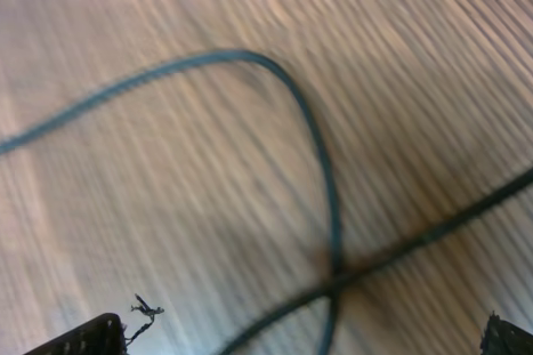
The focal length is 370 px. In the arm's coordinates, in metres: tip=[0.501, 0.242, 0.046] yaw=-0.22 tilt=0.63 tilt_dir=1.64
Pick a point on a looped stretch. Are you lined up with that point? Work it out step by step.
Looped stretch: pixel (346, 277)
Where the gripper would land if it went straight down: (332, 311)
Error right in the picture ≈ 0.005 m
Error up in the picture ≈ 0.012 m
Picture right, in the arm's axes = (cos(yaw), sin(yaw)) = (cos(-0.22), sin(-0.22)) = (0.976, -0.218)
Picture up, in the arm's axes = (-sin(yaw), cos(yaw)) = (0.218, 0.976)
Move = error right × picture right + error up × picture up = 0.005 × (0.976, -0.218) + 0.012 × (0.218, 0.976) = (0.007, 0.011) m
Target = tip + move = (0.501, 0.242) + (0.007, 0.011) = (0.508, 0.253) m
Length of the move = √(0.007² + 0.011²) = 0.013 m
Lined up (within 0.02 m)? 0.013 < 0.02, so yes
